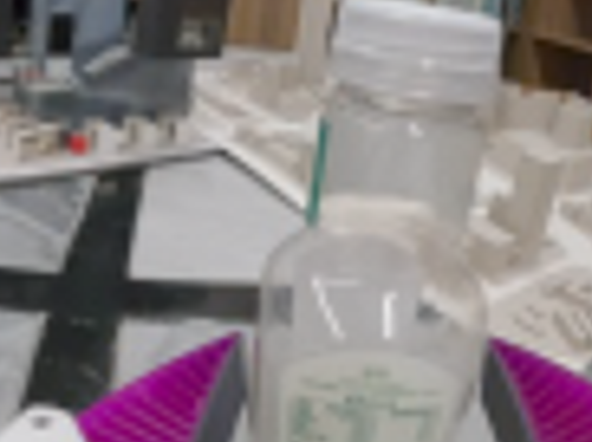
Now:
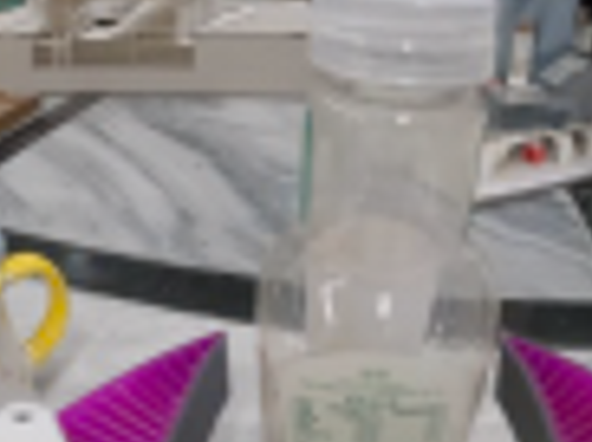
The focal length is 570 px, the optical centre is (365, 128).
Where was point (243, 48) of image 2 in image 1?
out of view
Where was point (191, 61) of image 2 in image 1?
out of view
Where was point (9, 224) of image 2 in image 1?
out of view
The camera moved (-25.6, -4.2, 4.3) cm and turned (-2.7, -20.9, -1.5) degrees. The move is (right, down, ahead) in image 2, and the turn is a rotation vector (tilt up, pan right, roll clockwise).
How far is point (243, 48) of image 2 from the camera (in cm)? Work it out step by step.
Match in image 1: out of view, so can't triangulate
Depth by eye ≈ 69.5 cm
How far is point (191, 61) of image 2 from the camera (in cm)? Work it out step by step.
Match in image 1: out of view, so can't triangulate
Depth by eye ≈ 69.1 cm
